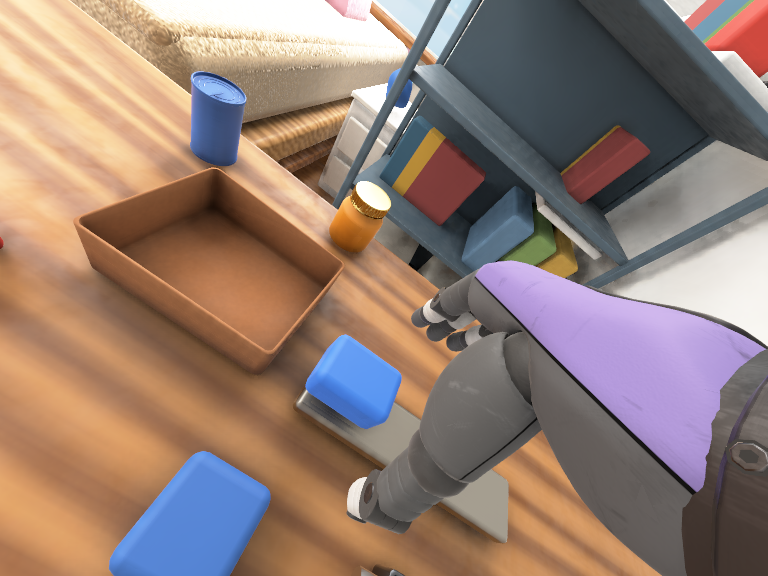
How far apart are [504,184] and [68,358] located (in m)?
1.372

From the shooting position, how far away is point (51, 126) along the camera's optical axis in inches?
11.55

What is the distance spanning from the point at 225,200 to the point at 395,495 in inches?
13.74

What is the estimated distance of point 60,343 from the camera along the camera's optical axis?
0.687 feet

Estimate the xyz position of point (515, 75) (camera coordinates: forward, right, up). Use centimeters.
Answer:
(98.6, 47.4, 76.6)

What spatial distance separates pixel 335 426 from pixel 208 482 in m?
0.105

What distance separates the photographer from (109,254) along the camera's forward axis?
0.698 ft

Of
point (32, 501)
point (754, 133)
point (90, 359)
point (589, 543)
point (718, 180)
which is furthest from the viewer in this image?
point (718, 180)

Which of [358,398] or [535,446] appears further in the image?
[535,446]

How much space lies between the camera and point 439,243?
3.685ft

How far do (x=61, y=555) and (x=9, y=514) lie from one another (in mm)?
39

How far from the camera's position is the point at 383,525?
0.336 ft

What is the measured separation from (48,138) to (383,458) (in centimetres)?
47.2

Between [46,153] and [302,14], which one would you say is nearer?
[46,153]

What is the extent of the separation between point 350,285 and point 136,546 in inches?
11.60

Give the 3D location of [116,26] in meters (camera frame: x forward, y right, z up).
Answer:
(0.650, -0.636, 0.622)

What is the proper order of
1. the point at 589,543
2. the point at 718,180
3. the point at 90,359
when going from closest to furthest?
the point at 90,359 → the point at 589,543 → the point at 718,180

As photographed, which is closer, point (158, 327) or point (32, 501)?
point (32, 501)

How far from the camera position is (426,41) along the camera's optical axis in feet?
2.298

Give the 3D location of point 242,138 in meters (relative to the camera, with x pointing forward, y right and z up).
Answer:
(0.438, -0.227, 0.239)

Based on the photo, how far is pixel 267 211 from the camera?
1.027ft

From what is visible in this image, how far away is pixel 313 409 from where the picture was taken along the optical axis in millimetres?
248

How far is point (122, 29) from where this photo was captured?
651 millimetres
